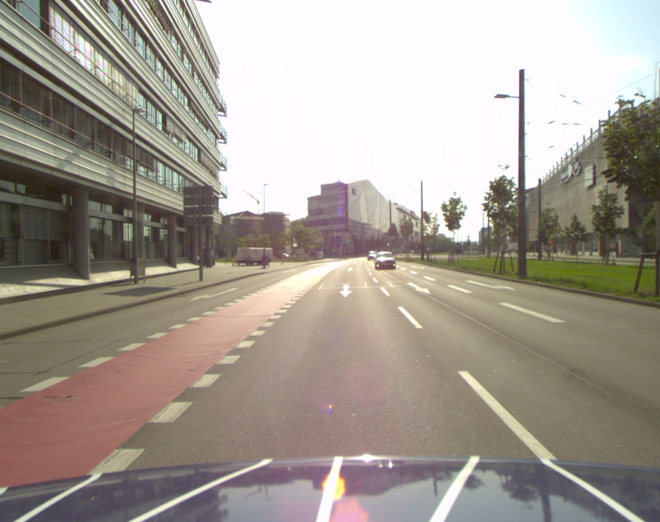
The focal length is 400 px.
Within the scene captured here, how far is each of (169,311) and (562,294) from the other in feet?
41.3

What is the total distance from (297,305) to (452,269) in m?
17.8

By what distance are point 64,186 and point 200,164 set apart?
59.6 ft

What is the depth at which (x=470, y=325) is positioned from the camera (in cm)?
855

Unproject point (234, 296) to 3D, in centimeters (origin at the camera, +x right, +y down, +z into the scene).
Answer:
(-385, 143, 1638)

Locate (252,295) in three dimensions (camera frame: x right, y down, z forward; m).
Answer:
(-3.09, 1.40, 16.41)

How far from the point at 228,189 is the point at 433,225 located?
2420cm

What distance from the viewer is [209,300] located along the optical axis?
15.5 metres

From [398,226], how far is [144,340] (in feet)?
203

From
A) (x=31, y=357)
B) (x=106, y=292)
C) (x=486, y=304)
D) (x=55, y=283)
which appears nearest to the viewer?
(x=31, y=357)

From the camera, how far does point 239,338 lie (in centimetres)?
838

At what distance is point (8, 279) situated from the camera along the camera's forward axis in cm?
1348

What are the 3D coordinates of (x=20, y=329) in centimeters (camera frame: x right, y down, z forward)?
(-707, 155, 941)

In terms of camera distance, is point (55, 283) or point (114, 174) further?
point (114, 174)

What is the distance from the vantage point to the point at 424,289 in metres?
16.1

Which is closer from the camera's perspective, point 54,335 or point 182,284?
point 54,335

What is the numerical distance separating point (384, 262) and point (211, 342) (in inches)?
1041

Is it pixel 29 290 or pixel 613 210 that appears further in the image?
pixel 613 210

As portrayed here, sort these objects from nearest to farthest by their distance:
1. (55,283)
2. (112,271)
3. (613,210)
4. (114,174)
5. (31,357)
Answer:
1. (31,357)
2. (55,283)
3. (114,174)
4. (112,271)
5. (613,210)

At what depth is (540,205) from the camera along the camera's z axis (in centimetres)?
4638

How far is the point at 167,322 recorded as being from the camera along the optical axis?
10643 millimetres

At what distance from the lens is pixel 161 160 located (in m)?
24.9

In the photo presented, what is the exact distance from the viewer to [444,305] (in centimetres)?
1148
